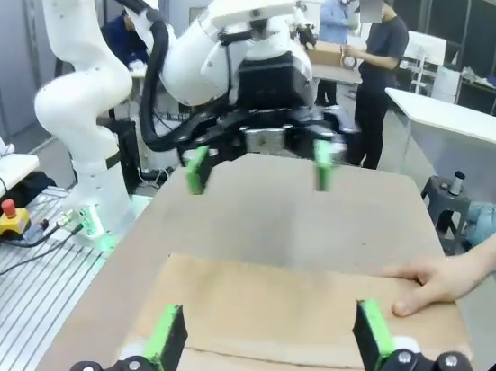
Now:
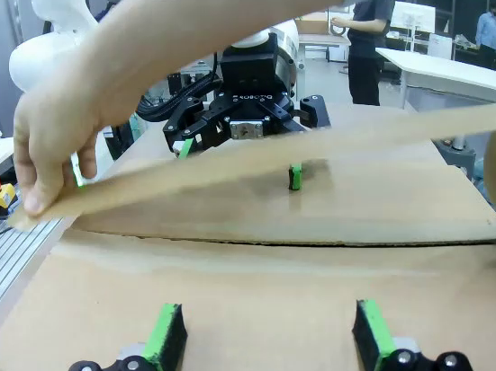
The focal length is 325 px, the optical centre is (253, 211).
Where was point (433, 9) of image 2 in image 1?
[444, 42]
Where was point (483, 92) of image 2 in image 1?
[482, 142]
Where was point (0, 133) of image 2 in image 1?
[13, 147]
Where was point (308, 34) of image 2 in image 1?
[320, 66]
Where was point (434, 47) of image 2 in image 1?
[441, 80]
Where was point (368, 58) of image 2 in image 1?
[377, 94]
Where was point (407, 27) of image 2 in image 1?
[416, 57]
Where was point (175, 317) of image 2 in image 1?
on the gripper
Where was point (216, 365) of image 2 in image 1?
out of view
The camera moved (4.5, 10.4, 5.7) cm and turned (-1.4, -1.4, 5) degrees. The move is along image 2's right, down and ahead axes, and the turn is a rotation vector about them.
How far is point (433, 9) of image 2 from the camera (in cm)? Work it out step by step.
Same point in image 1: (444, 42)
Lens distortion: too large to triangulate
Estimated depth ~ 317.8 cm
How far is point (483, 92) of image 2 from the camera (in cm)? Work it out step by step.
Same point in image 1: (482, 142)
Lens distortion: too large to triangulate
Estimated depth ~ 110.1 cm
